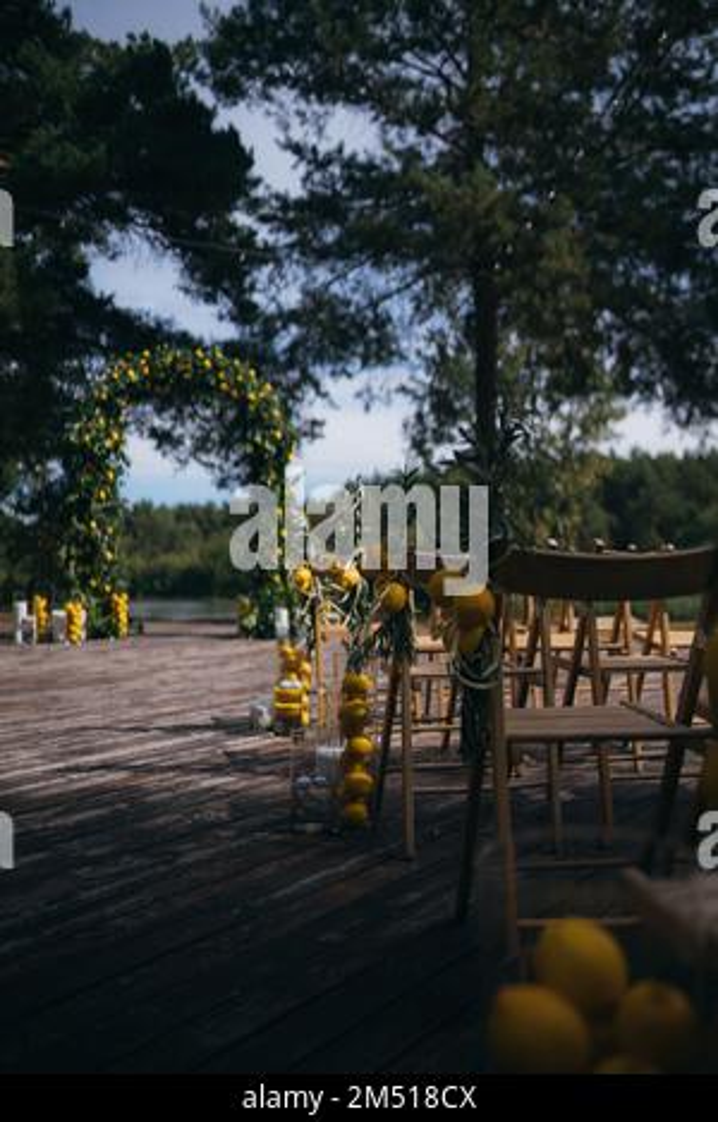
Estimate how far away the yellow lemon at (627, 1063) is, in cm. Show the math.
Endpoints: (594, 1070), (658, 1069)
Real size ≈ 4.0 cm
Size in the image = √((658 − 594)² + (1070 − 1069)²) = 64 px
Focal length ≈ 1240 px
Distance = focal length × real size ÷ size in the image = 1240 × 4.0 ÷ 64 = 77.5 cm
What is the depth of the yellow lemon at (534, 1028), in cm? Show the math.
Endpoints: (489, 1028), (588, 1029)
Real size ≈ 6.2 cm
Size in the image = √((588 − 489)² + (1029 − 1028)²) = 99 px
Distance = focal length × real size ÷ size in the image = 1240 × 6.2 ÷ 99 = 77.7 cm
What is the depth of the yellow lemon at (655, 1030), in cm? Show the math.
Endpoints: (656, 981), (656, 1068)
Real size ≈ 5.4 cm
Size in the image = 1068 − 981 = 87 px
Distance = focal length × real size ÷ size in the image = 1240 × 5.4 ÷ 87 = 77.0 cm
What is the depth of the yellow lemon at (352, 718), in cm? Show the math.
Endpoints: (354, 699), (354, 735)
Real size ≈ 10.2 cm
Size in the image = 735 − 699 = 36 px
Distance = focal length × real size ÷ size in the image = 1240 × 10.2 ÷ 36 = 351.3 cm
